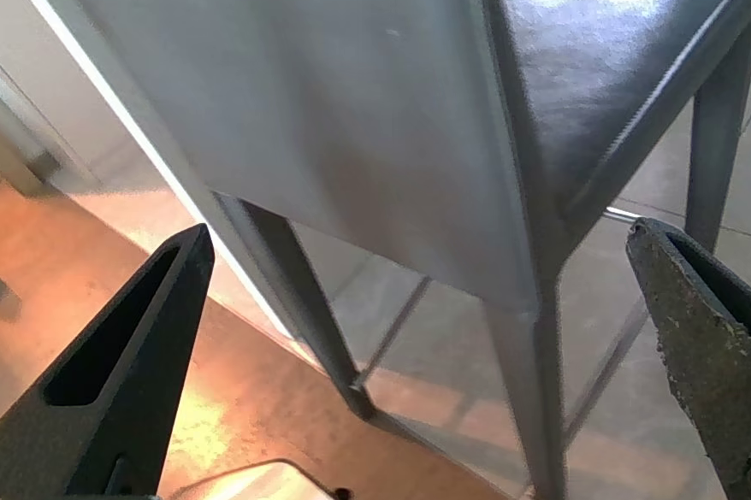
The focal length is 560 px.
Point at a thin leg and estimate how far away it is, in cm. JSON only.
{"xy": [722, 92], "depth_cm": 55.7}
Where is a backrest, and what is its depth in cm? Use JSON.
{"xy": [304, 51], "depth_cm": 27.2}
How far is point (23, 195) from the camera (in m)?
1.784
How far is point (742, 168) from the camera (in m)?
1.026
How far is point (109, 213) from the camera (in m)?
1.544
